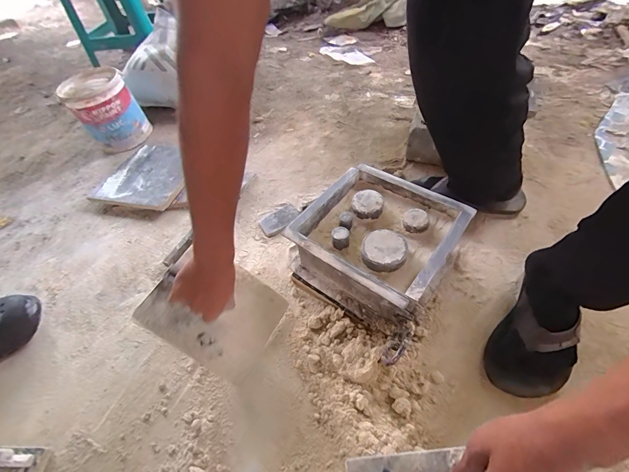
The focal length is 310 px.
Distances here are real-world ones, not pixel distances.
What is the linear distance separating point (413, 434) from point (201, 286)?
1.184ft

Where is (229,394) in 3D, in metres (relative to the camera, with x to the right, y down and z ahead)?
(-0.136, 0.256, 0.500)

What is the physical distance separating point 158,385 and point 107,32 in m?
1.707

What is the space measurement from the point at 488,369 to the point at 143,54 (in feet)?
4.113

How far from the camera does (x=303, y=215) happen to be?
0.560 m

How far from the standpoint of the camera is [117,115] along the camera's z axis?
0.896 metres

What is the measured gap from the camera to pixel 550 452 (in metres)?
0.249

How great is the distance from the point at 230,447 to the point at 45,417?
0.983 ft

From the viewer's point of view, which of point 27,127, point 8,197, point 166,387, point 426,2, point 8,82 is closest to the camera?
point 426,2

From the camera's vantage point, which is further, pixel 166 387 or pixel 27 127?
pixel 27 127

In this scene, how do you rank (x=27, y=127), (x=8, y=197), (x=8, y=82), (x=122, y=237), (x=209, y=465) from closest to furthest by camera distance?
(x=209, y=465), (x=122, y=237), (x=8, y=197), (x=27, y=127), (x=8, y=82)

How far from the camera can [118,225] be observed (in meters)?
0.755

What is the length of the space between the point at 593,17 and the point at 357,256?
1519 mm

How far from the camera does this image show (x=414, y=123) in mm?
753

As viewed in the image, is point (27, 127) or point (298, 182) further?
point (27, 127)

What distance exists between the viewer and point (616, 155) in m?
0.757

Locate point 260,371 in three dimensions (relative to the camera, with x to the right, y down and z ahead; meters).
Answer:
(-0.091, 0.228, 0.522)

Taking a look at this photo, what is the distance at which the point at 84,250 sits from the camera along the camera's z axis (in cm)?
70.4

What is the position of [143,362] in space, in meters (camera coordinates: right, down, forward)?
(-0.299, 0.221, 0.544)

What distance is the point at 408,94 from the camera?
40.23 inches

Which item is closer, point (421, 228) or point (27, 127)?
point (421, 228)

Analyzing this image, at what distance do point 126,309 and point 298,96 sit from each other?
0.856 meters

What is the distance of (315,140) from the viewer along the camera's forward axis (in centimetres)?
91.2
